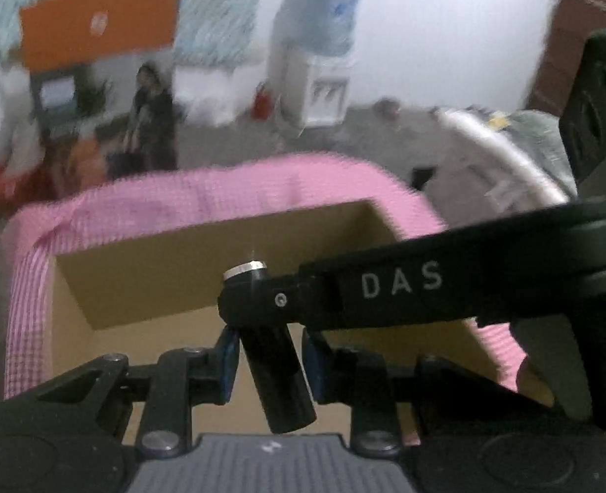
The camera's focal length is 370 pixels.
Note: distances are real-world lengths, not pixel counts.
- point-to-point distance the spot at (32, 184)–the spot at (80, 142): 29.1 cm.
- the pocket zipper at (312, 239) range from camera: Not in the image.
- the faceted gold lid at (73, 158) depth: No faceted gold lid visible.
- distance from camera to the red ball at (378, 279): No red ball visible.
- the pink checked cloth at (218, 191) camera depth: 51.2 cm.
